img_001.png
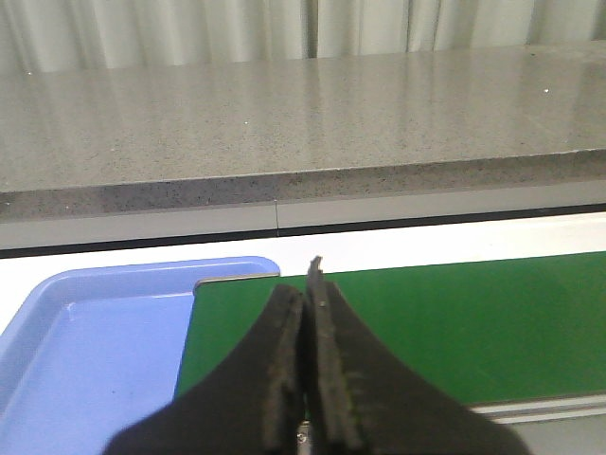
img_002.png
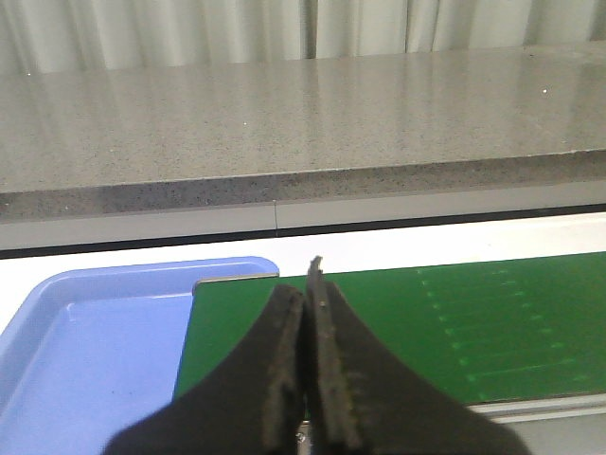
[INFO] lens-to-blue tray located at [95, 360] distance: 44.4 cm
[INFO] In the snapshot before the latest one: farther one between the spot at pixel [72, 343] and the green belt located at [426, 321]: The spot at pixel [72, 343]
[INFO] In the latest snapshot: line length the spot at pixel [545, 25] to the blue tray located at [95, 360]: 126.4 cm
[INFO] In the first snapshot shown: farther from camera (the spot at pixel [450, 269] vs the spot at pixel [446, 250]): The spot at pixel [446, 250]
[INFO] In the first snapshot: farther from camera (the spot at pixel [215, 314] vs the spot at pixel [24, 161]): The spot at pixel [24, 161]
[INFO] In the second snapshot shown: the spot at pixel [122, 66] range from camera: 110.6 cm
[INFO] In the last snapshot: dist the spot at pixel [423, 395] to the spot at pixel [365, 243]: 53.5 cm
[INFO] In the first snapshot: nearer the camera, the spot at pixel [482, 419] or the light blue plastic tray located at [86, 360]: The spot at pixel [482, 419]
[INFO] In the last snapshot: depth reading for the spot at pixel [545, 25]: 119.4 cm
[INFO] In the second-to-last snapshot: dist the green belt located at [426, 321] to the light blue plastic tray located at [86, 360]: 31.7 cm
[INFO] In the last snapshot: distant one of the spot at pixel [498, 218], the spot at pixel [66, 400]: The spot at pixel [498, 218]
